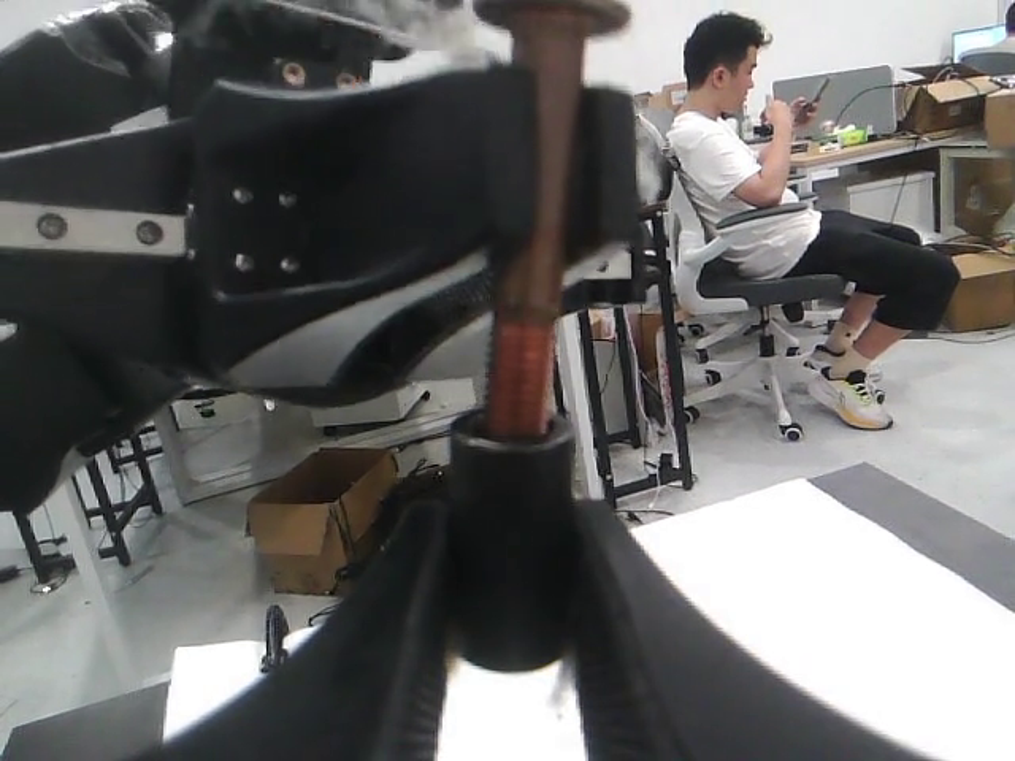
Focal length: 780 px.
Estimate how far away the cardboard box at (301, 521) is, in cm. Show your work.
Actual size ≈ 30.7 cm
Opposite edges: (248, 521), (375, 521)
Size in the image = 375 − 248 = 127 px
Distance = focal length × actual size ÷ size in the image = 780 × 30.7 ÷ 127 = 188.6 cm
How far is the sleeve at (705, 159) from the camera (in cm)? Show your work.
Actual size ≈ 15.6 cm
Opposite edges: (689, 174), (732, 137)
Size in the image = √((732 − 689)² + (174 − 137)²) = 57 px
Distance = focal length × actual size ÷ size in the image = 780 × 15.6 ÷ 57 = 213.5 cm
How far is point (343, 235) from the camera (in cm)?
13.1
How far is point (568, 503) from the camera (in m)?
0.107
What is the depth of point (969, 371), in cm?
262.2
